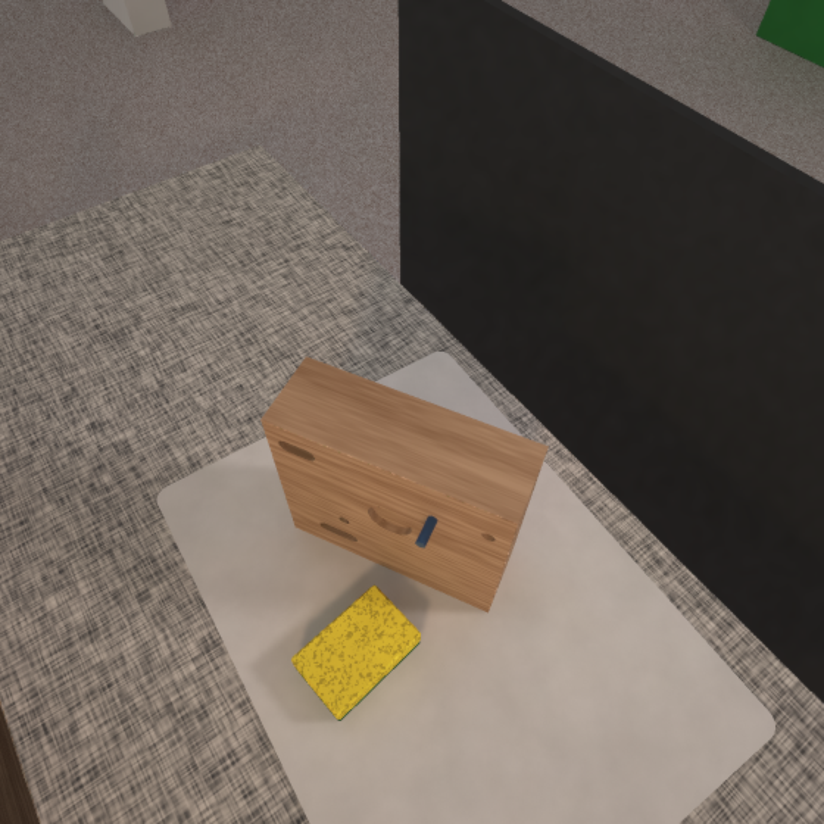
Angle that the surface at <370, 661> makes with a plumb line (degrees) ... 90
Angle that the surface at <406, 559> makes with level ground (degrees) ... 90
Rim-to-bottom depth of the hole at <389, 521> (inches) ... 0.3
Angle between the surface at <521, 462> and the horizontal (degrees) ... 0
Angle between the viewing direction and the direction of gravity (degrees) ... 35
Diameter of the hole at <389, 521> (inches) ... 1.6
